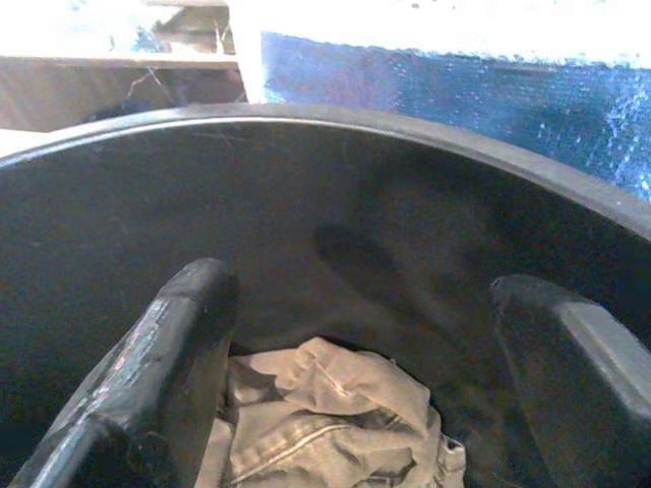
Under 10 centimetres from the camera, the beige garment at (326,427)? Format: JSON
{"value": false}
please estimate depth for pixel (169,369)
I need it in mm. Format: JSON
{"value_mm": 62}
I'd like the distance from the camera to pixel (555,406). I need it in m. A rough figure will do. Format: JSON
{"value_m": 0.08}
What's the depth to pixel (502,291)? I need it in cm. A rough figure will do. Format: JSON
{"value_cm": 10}
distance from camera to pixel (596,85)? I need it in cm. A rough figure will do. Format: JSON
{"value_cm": 20}
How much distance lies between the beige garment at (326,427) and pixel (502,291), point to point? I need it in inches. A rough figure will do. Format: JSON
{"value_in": 6}
